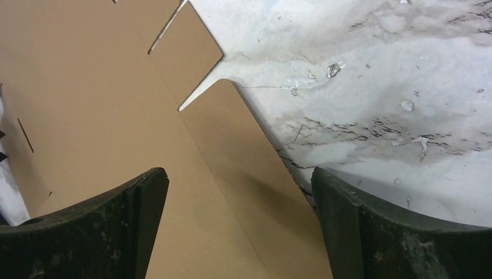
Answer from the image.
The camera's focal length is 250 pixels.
Prompt: Am I, at my fingertips, closer than 30 cm to the cardboard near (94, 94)? (Y/N)
Response: Y

Prompt: how far r the fingers from the slit near (17, 118)
(in centimetres) Number only.
Response: 41.7

